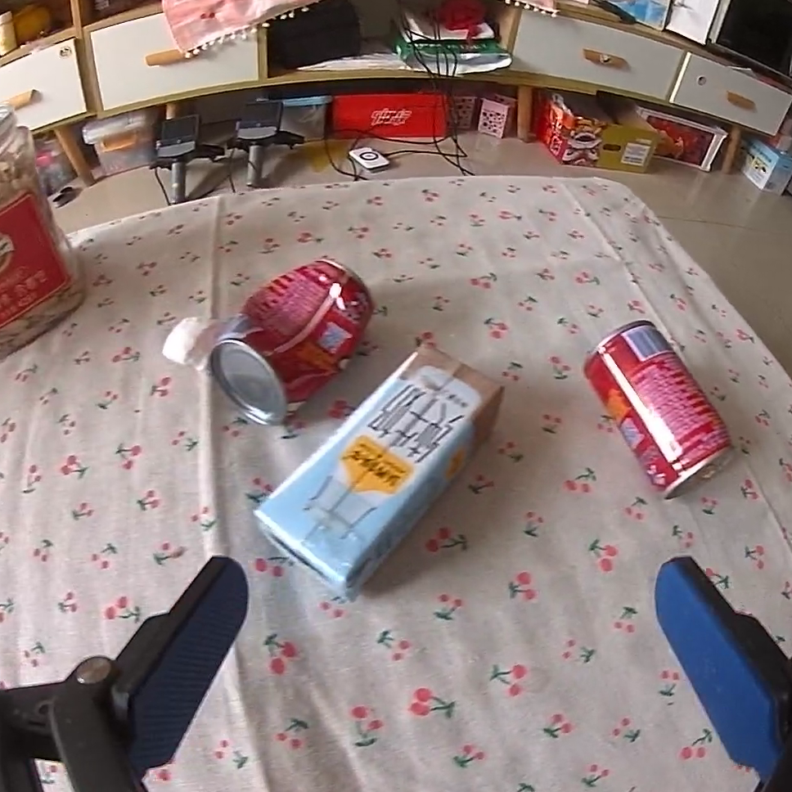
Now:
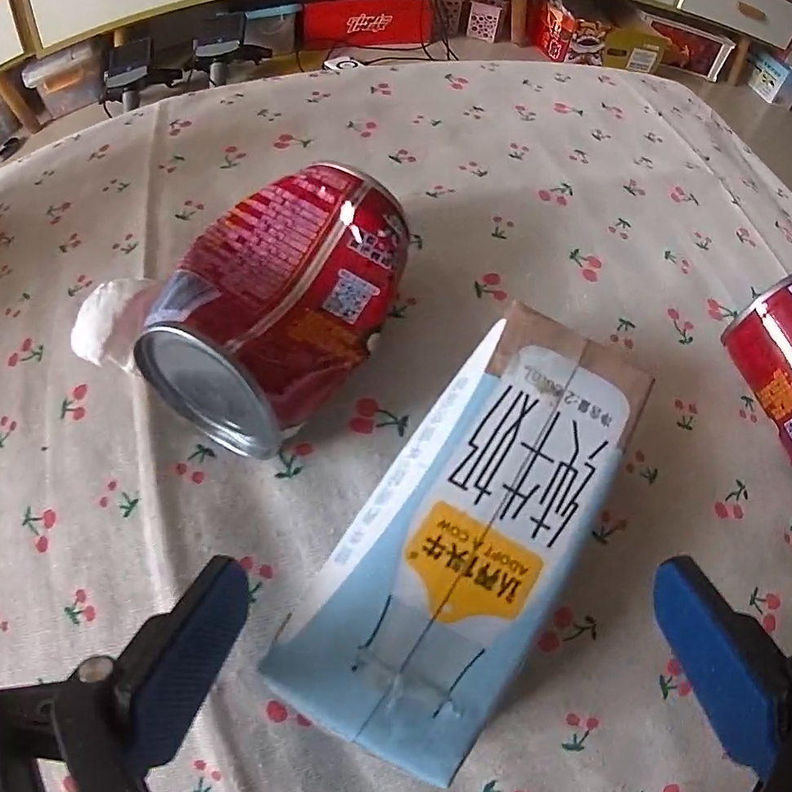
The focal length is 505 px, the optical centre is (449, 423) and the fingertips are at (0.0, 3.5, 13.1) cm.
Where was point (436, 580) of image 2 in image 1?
[354, 471]
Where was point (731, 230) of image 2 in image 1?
[624, 302]
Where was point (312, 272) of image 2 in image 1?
[313, 322]
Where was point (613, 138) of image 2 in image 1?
[540, 237]
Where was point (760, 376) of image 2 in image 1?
[604, 396]
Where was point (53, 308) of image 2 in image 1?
[146, 331]
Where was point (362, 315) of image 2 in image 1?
[339, 348]
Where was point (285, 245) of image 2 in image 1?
[299, 306]
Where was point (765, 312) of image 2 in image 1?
[604, 351]
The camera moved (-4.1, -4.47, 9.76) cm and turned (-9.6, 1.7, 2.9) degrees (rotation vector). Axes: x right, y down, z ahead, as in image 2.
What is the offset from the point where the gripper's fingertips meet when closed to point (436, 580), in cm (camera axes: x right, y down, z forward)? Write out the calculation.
In image 1: (354, 471)
Lens distortion: small
Corrected for the turn = (354, 471) rotated by (9.6, -1.7, -2.9) degrees = (339, 391)
Disparity in y = 391 - 580 = -189 px
Pixels from centre = 391 - 423 = -32 px
Depth = (focal length * move down - pixels from centre * move ahead) / disparity = (505 * (-4.47) - (-32) * 9.76) / (-189) = (-2257.35 - (-312.32)) / (-189) = -1945.03 / (-189) = 10.3 cm
Right of the camera = (x - centre x) * depth / focal length = (436 - 449) * 10.3 / 505 = -0.3 cm
Down from the camera = (y - centre y) * depth / focal length = (580 - 423) * 10.3 / 505 = 3.2 cm
Offset = (right, down, depth) - fingertips = (-0.3, 3.2, 10.3) - (0.0, 3.5, 13.1) = (-0.3, -0.3, -2.8) cm
Would the fingertips close on that exact spot? maybe
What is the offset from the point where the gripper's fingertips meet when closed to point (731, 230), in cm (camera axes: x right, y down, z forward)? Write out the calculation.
In image 1: (624, 302)
Lens distortion: too large to triangulate
Depth by eye: about 22.3 cm
Right of the camera: about 15.0 cm
Down from the camera: about -10.2 cm
Offset = (right, down, depth) - fingertips = (15.0, -10.2, 22.3) - (0.0, 3.5, 13.1) = (15.0, -13.7, 9.2) cm
Would the fingertips close on that exact spot? no
